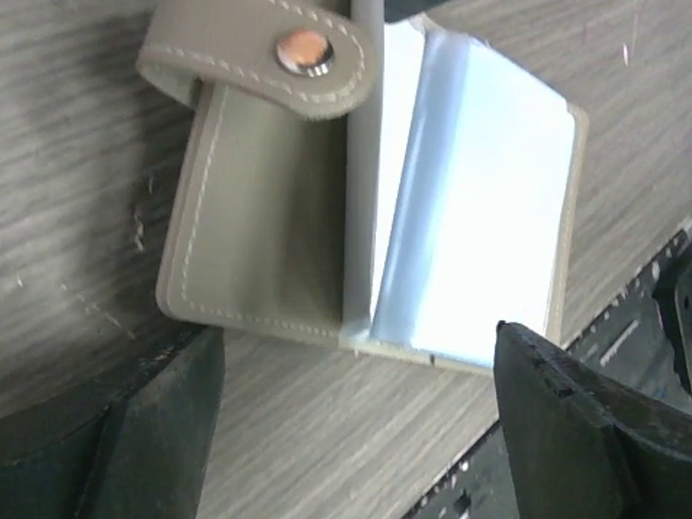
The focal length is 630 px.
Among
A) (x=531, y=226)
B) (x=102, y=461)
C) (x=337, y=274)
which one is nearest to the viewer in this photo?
(x=102, y=461)

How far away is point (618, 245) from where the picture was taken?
0.276 metres

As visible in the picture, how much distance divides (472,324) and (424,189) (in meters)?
0.044

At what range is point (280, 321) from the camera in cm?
14.3

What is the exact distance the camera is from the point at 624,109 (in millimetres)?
276

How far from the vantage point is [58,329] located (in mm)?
131

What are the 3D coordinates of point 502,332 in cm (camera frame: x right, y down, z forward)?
(3.4, 1.6, 13.6)

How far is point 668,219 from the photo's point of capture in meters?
0.307

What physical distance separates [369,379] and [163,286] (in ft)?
0.264

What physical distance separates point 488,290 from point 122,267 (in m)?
0.108

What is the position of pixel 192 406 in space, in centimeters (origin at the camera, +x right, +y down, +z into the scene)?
(-3.0, 2.9, 12.4)

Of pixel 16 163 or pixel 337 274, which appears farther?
pixel 337 274

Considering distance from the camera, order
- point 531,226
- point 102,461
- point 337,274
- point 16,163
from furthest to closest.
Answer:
point 531,226
point 337,274
point 16,163
point 102,461

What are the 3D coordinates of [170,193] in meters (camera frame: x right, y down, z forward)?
(-0.040, -0.015, 0.145)

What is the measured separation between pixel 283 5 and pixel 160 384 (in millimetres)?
68

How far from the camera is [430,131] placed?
0.180m

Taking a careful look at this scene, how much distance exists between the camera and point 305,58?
105mm

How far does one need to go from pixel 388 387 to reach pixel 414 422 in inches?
0.68

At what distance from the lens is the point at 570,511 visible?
0.301ft

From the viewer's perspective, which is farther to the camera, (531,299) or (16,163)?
(531,299)

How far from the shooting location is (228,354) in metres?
0.156

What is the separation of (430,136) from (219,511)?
115 mm
